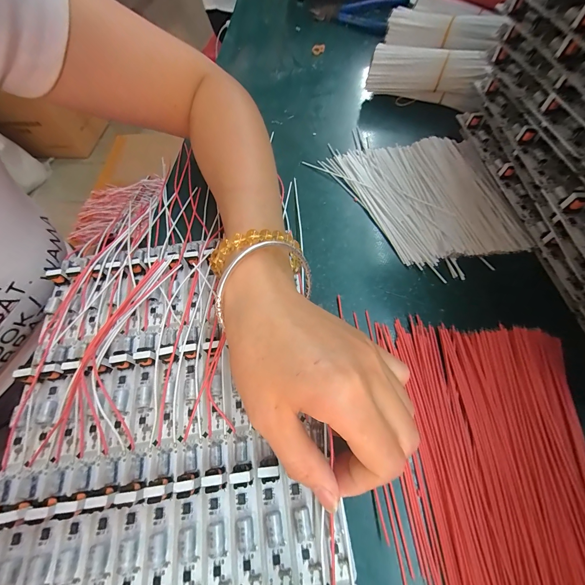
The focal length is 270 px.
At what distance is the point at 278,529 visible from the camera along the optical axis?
0.139 m

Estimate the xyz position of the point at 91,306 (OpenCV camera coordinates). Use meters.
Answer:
(-0.153, 0.010, 0.207)

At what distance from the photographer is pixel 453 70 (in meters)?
0.264

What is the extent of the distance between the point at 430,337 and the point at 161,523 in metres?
0.193

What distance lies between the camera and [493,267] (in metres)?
0.211

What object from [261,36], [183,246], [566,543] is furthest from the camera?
[261,36]

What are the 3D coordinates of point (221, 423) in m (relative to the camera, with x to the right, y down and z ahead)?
(-0.044, 0.081, 0.169)

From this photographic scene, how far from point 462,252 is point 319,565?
217 millimetres

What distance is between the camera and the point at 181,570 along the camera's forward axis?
13.8 cm

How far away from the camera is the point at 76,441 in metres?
0.166

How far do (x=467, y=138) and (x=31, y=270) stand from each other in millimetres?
395

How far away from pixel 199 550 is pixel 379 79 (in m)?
0.423

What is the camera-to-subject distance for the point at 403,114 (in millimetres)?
325

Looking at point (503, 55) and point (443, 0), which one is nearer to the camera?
point (503, 55)

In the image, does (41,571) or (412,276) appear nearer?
(41,571)

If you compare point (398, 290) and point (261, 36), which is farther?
point (261, 36)

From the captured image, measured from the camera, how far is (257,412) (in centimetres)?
12.8

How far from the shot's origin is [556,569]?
0.410ft

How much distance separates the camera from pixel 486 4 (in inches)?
10.53

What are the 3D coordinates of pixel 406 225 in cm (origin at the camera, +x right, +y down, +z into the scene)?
(9.7, -5.7, 23.2)

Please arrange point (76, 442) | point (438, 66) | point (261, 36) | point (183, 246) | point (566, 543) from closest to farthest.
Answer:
1. point (566, 543)
2. point (76, 442)
3. point (183, 246)
4. point (438, 66)
5. point (261, 36)

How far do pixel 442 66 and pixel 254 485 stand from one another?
1.265 feet

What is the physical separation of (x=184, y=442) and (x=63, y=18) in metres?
0.277
